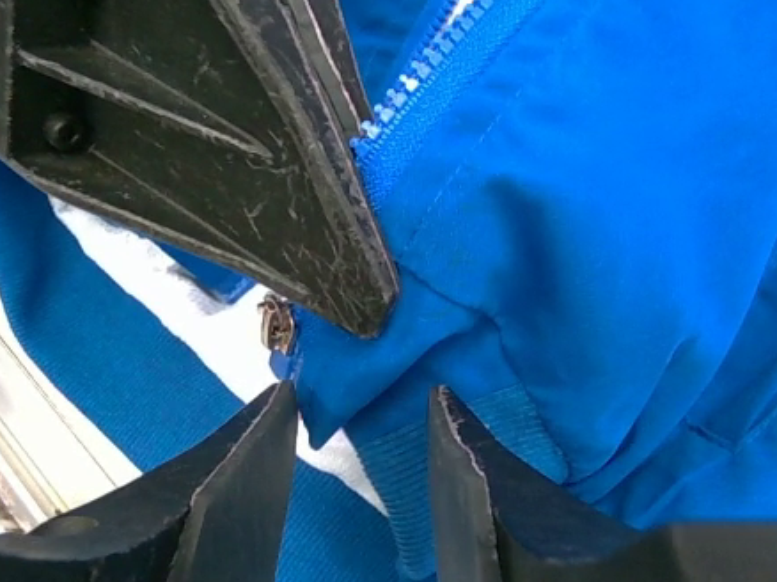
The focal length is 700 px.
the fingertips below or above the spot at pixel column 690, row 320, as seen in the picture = Below.
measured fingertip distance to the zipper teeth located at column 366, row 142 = 55 millimeters.
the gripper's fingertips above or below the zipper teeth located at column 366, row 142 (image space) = Below.
